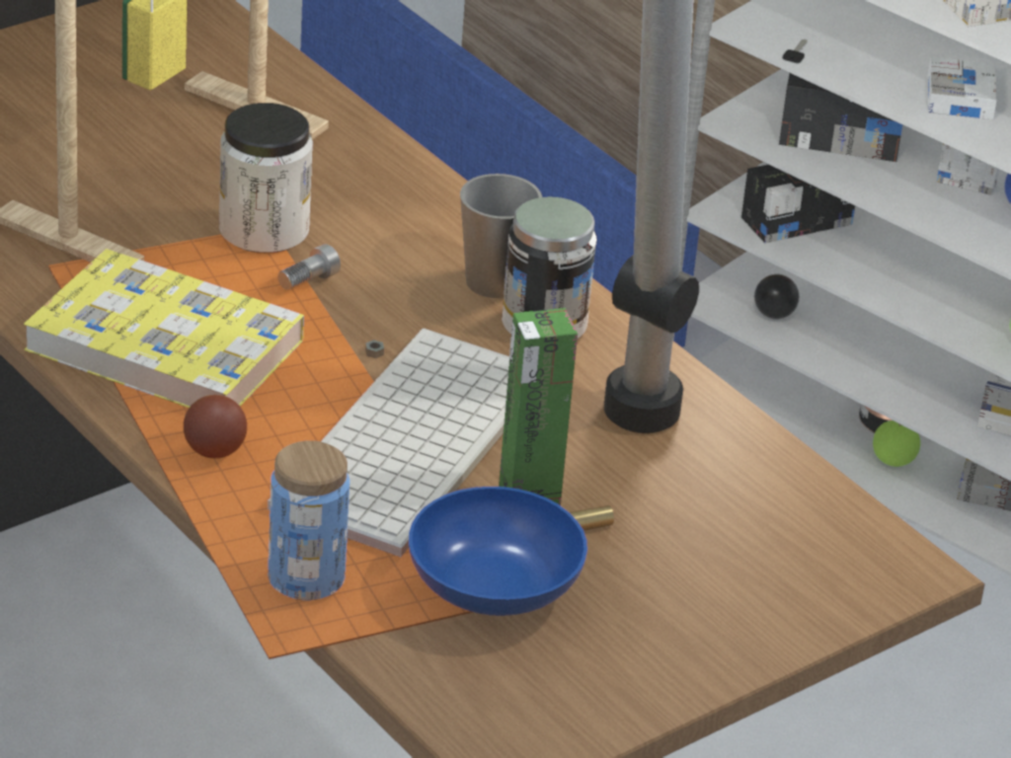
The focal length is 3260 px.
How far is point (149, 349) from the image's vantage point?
2.96 metres

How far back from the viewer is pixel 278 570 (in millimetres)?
2721

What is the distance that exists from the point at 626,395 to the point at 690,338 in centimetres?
133.7

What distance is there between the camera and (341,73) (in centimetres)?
467.5

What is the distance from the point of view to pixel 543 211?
9.929ft

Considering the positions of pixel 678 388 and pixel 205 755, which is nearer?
pixel 678 388

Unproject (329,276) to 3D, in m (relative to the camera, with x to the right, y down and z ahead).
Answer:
(-0.169, -0.098, 3.116)

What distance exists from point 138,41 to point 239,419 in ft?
1.57

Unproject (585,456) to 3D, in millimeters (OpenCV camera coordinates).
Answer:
(72, 70, 2929)

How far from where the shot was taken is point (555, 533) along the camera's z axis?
2792 millimetres

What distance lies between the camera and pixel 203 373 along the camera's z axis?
2936 millimetres

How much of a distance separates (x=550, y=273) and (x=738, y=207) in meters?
1.07

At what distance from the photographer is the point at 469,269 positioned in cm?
311.7

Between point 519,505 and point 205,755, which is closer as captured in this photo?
point 519,505

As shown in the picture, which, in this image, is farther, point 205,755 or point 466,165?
point 466,165

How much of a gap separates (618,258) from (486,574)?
5.012 ft

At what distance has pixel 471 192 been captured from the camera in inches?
122.40
